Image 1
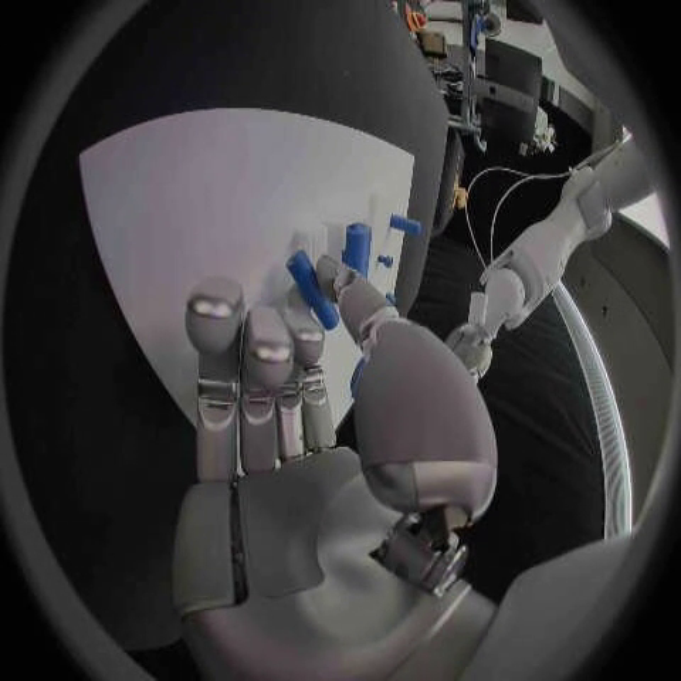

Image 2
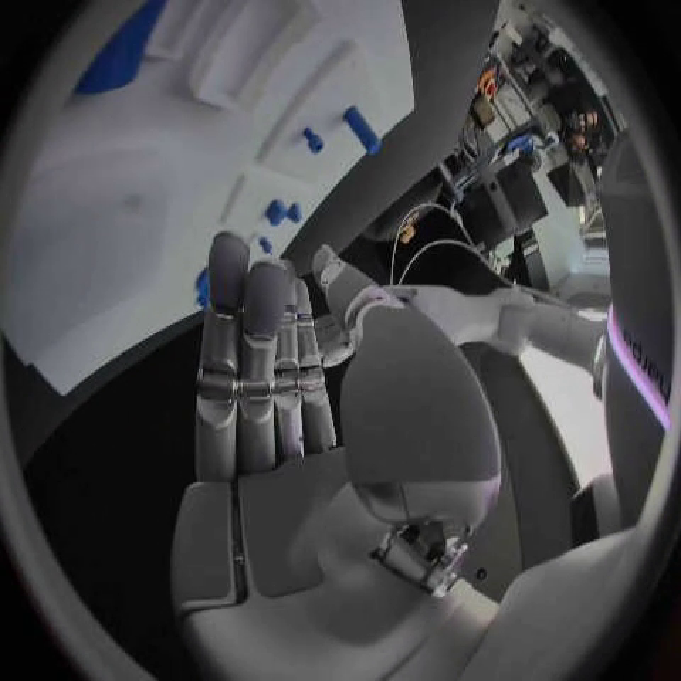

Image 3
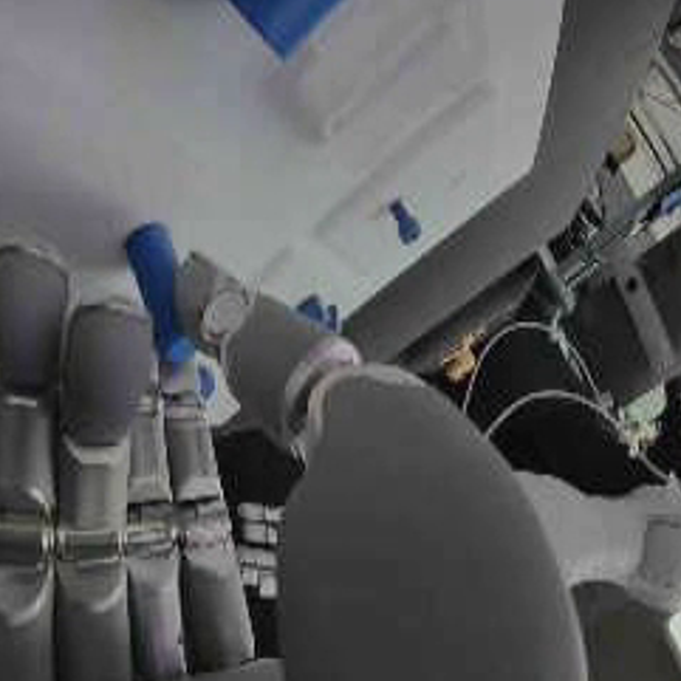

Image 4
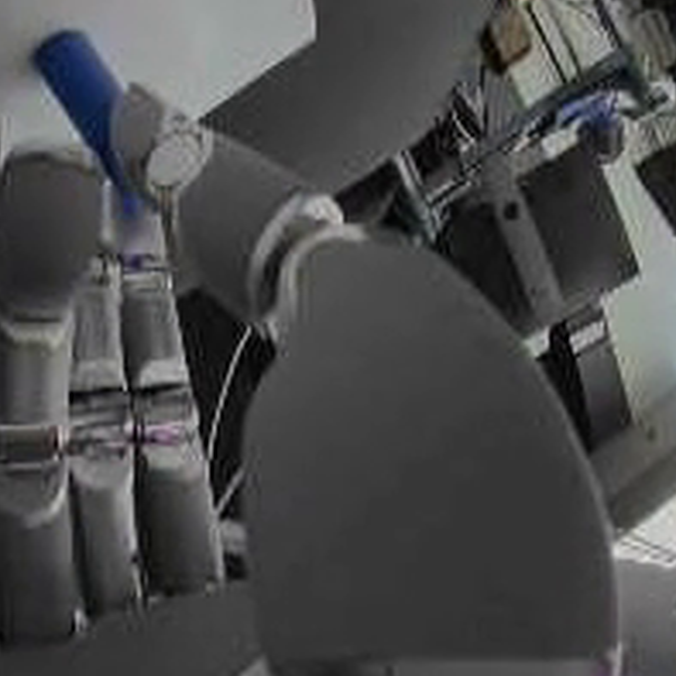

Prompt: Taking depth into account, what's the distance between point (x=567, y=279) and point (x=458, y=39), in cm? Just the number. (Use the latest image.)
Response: 87.8

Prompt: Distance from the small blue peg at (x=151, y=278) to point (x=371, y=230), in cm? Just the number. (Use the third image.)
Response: 16.3

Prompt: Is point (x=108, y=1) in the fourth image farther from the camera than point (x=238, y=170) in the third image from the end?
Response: no

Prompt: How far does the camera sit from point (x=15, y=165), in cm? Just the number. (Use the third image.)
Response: 7.2

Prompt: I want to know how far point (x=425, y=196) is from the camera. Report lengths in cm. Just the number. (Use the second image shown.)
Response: 108.2

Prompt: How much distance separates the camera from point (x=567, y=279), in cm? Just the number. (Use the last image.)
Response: 107.9

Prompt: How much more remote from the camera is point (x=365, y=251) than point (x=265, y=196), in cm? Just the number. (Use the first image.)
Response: 5.6

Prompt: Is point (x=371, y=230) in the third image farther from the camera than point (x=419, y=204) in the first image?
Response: no

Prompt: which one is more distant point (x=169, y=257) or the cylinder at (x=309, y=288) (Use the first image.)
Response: cylinder at (x=309, y=288)

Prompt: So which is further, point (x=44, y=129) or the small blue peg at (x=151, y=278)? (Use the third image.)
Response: small blue peg at (x=151, y=278)

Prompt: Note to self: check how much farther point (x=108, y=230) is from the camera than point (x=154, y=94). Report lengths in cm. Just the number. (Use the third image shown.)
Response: 2.2

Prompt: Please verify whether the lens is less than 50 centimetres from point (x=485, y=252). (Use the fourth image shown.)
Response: no

